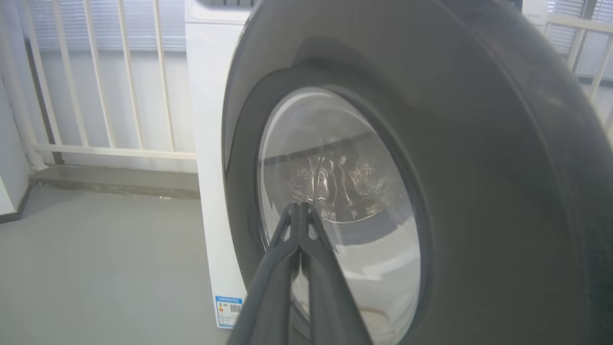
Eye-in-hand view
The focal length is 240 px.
From the viewpoint of this photo, pixel (x=140, y=38) is one thousand one hundred three millimetres away.
Looking at pixel (x=123, y=212) and pixel (x=141, y=179), the camera sits closer to pixel (x=123, y=212).
Of pixel (x=86, y=276) and the railing at (x=100, y=95), the one nearer the lens is pixel (x=86, y=276).
Measured from the camera, pixel (x=72, y=84) is one thousand one hundred seventy-six millimetres away.
distance from the railing at (x=100, y=95) to pixel (x=132, y=63) is roughly two hundred forty-six millimetres
